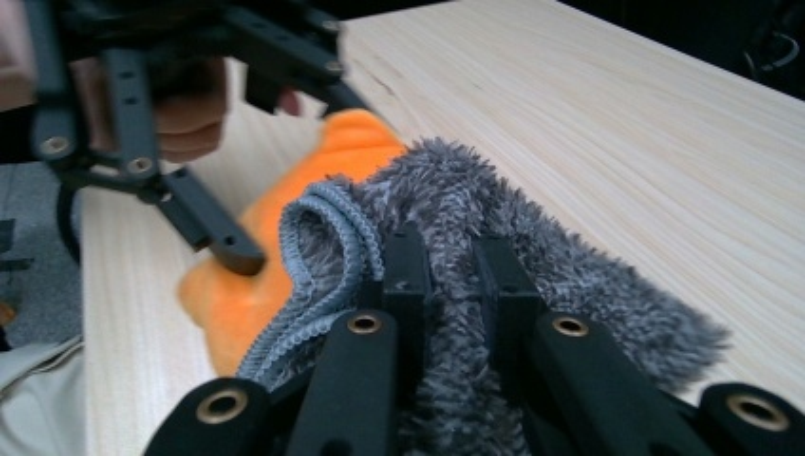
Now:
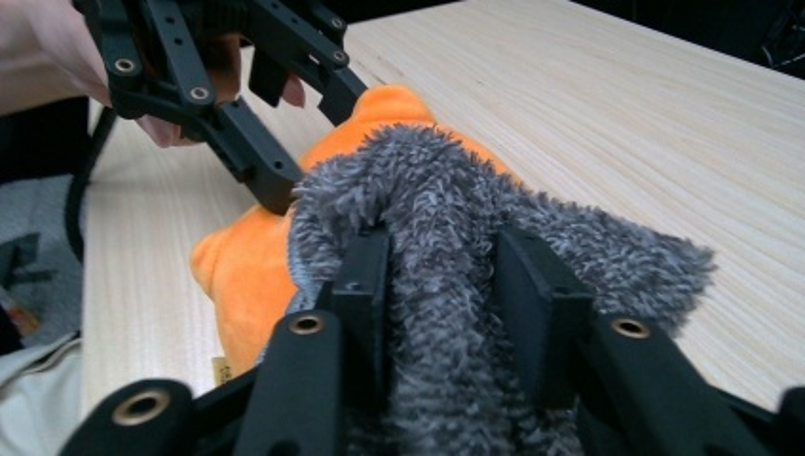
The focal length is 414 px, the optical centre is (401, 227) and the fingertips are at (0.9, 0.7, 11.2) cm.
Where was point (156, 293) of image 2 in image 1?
[158, 299]
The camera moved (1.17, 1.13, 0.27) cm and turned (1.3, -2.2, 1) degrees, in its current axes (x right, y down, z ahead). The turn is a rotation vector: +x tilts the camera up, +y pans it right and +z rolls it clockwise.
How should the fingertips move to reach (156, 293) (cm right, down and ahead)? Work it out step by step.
In image 1: (158, 299)
Lens distortion: small
Without the rotation = (158, 299) rotated by (-1.3, 2.2, -1) degrees = (179, 311)
Shift in x = 179 − 156 = 23 px
Pixels from centre = 179 − 401 = -222 px
Depth = (focal length × move right − pixels from centre × move ahead) ÷ shift = (414 × 1.17 − (-222) × 0.27) ÷ 23 = (484.38 − (-59.94)) ÷ 23 = 544.32 ÷ 23 = 23.7 cm
Right of the camera ≈ -14.2 cm
Down from the camera ≈ 3.8 cm
Offset = (right, down, depth) − fingertips = (-14.2, 3.8, 23.7) − (0.9, 0.7, 11.2) = (-15.1, 3.1, 12.5) cm
Between the fingers? no
